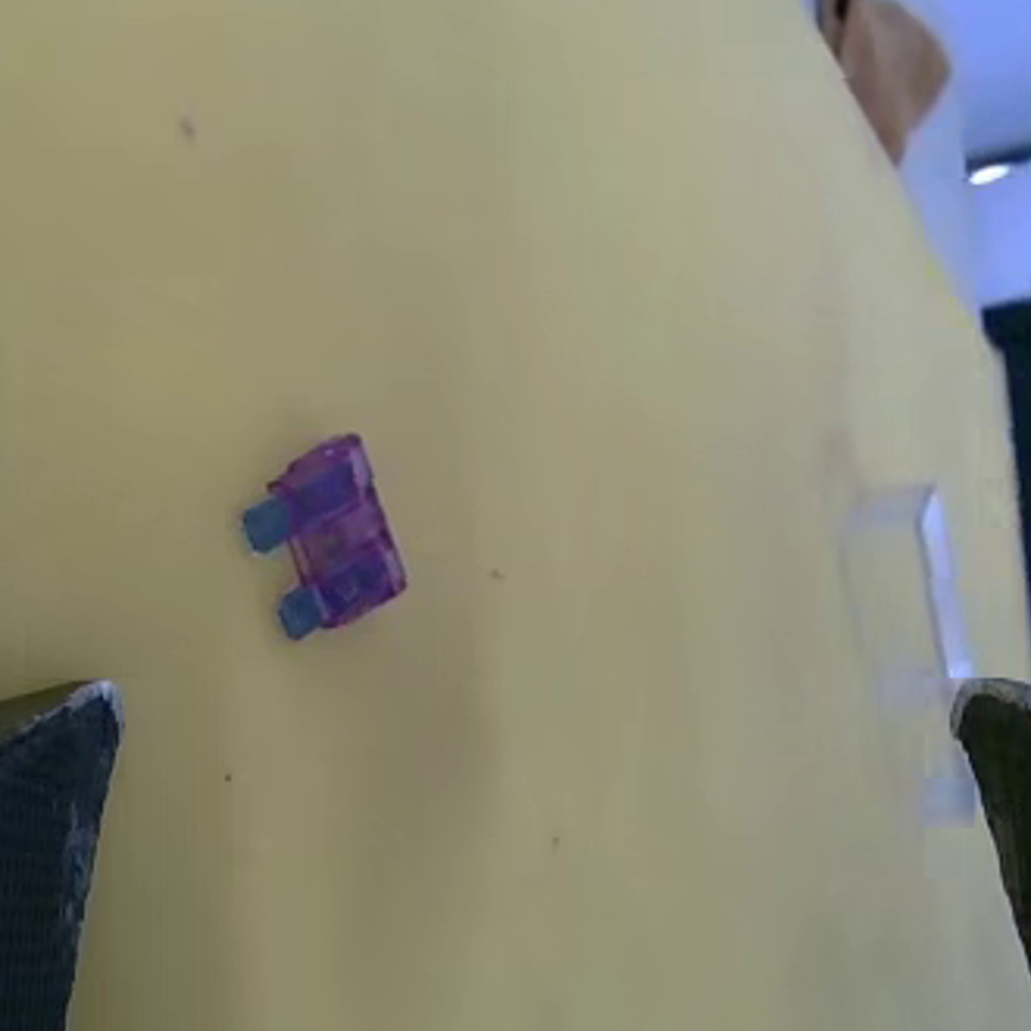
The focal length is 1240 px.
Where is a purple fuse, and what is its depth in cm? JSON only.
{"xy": [323, 510], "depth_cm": 12.5}
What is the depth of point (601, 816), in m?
0.179
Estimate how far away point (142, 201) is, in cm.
11.5
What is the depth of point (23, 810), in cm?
8.1
